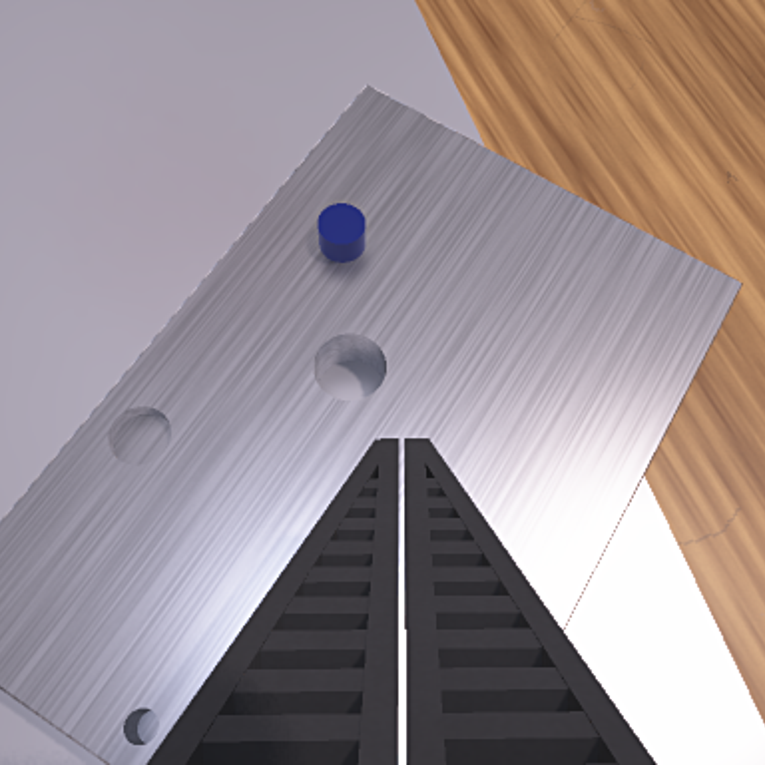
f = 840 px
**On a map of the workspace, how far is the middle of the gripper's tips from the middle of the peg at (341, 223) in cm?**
7.1cm

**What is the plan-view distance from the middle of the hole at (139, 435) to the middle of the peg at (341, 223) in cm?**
6.2cm

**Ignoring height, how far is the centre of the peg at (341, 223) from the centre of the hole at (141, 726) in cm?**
10.8cm

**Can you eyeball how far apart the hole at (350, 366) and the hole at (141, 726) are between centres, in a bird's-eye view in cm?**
8.0cm

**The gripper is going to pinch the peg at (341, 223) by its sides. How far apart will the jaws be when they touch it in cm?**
1.1cm

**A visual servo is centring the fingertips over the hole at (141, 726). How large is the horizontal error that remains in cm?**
5.6cm

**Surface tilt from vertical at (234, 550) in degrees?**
90 degrees

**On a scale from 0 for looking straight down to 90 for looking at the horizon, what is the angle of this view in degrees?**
23 degrees

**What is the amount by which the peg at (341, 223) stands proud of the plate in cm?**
0.8cm

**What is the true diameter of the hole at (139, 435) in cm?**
1.3cm

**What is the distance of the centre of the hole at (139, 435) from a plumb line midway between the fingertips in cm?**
5.7cm

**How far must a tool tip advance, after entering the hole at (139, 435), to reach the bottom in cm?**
0.4cm

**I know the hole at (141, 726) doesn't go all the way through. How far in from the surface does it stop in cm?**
1.0cm

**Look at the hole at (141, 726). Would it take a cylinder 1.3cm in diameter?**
no

